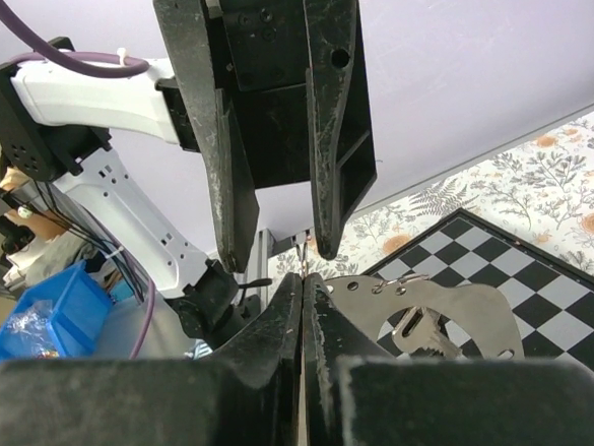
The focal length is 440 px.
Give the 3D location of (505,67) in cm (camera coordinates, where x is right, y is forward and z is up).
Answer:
(36.8, 76.6, 27.4)

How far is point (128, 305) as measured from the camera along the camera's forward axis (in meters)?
0.924

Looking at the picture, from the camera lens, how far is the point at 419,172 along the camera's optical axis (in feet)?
2.837

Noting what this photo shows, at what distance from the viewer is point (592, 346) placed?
0.391 m

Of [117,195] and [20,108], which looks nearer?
[20,108]

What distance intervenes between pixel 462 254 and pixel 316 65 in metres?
0.448

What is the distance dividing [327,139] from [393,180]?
0.726m

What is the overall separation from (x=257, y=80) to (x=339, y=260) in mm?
520

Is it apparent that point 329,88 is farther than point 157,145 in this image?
No

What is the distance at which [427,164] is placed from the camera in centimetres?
85.7

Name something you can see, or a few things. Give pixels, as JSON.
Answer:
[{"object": "silver key", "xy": [420, 333]}]

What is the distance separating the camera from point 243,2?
192 millimetres

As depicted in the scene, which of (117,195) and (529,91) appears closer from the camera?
(117,195)

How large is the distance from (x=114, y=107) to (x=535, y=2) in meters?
0.697

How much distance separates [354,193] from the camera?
20.3 cm

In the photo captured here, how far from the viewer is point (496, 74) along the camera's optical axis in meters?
0.772

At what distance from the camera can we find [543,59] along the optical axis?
762 mm

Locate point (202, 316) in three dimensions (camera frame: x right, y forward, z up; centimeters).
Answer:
(-12.0, 56.2, -11.9)
